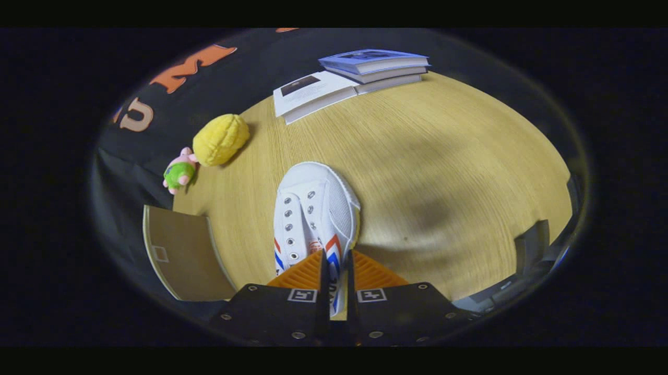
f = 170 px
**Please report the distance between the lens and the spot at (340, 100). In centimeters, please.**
29.5 centimeters

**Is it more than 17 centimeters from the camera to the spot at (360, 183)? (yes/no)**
yes

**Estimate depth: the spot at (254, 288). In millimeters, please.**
70 millimeters

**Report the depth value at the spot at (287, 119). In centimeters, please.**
30.2 centimeters

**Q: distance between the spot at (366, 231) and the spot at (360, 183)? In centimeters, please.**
6.9 centimeters

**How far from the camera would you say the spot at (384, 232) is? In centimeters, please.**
18.5 centimeters

